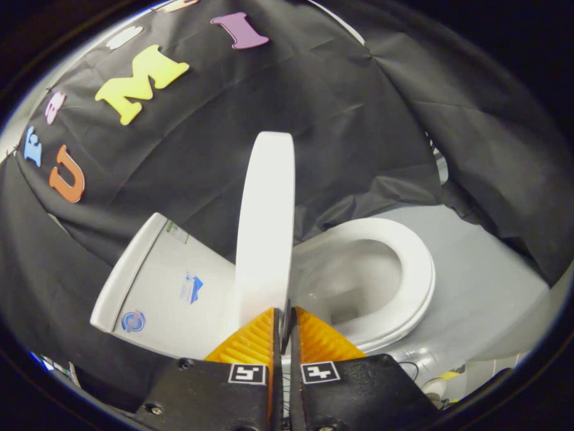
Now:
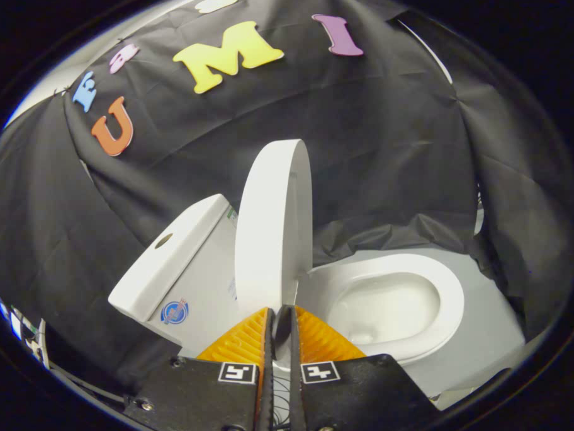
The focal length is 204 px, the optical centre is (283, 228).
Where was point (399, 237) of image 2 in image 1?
[365, 204]
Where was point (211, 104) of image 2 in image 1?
[140, 131]
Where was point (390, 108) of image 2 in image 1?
[307, 82]
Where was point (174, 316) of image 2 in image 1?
[134, 325]
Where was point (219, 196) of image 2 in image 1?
[156, 214]
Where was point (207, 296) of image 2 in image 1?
[161, 305]
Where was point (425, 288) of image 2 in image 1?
[387, 253]
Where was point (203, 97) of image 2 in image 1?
[131, 127]
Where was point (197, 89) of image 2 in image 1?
[123, 121]
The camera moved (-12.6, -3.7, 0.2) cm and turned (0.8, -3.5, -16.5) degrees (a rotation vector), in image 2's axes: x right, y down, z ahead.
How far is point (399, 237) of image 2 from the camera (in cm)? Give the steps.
Same point in image 1: (365, 204)
Lens distortion: too large to triangulate
Depth ≈ 99.8 cm
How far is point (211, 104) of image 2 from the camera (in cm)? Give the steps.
Same point in image 1: (140, 131)
Lens distortion: too large to triangulate
Depth ≈ 68.5 cm
